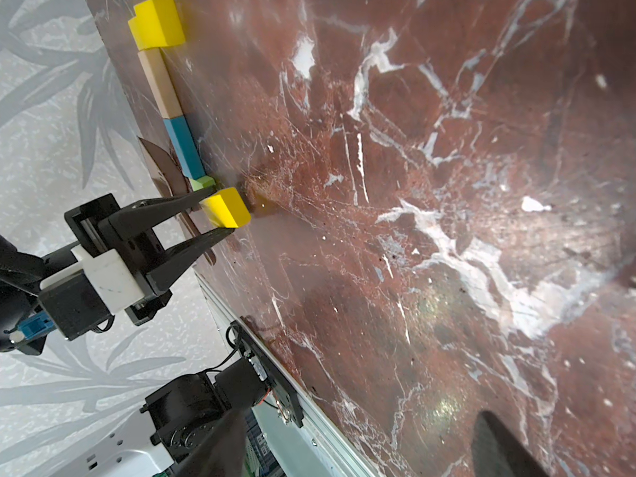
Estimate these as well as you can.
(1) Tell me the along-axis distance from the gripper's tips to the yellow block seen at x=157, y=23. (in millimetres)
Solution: Approximately 233 mm.
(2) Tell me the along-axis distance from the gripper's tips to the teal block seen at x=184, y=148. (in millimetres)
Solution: Approximately 294 mm.
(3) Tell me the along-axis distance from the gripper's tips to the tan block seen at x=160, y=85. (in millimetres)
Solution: Approximately 295 mm.
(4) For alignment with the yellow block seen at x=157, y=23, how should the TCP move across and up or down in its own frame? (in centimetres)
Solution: Left by 15.0 cm, up by 9.2 cm.
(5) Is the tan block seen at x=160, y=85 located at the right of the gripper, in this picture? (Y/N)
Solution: N.
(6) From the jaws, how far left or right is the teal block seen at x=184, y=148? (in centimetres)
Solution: Left by 18.0 cm.
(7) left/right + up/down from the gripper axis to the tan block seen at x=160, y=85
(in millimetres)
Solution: Left by 192 mm, up by 43 mm.
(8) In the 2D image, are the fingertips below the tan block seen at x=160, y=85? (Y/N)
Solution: Y.
